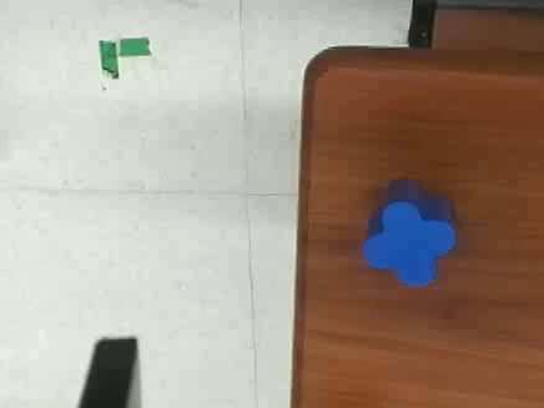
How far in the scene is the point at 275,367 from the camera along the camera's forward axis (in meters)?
1.425

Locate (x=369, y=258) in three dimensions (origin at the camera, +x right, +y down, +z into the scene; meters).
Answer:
(0.049, 0.028, 0.466)

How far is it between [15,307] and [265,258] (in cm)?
44.3

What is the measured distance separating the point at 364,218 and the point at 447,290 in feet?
0.191

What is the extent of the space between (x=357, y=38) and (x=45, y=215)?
0.559 m

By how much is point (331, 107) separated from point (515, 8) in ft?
2.363

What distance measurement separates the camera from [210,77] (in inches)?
51.97

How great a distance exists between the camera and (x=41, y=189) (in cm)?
142.7

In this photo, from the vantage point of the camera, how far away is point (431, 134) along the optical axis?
1.546 ft

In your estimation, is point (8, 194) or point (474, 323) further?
point (8, 194)

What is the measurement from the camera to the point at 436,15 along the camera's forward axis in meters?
1.117

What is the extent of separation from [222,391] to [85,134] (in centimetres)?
46.2

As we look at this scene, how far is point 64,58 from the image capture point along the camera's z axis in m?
1.356

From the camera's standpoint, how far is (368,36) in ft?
4.125

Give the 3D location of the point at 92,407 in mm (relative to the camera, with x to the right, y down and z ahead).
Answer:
(-26, 29, 129)

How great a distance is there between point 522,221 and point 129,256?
3.352 ft

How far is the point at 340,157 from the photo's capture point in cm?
48.3

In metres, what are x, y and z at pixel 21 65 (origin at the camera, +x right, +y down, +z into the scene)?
(-0.374, -0.206, 1.372)

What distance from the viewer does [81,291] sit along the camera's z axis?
1466 millimetres

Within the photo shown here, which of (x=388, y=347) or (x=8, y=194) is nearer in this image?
(x=388, y=347)
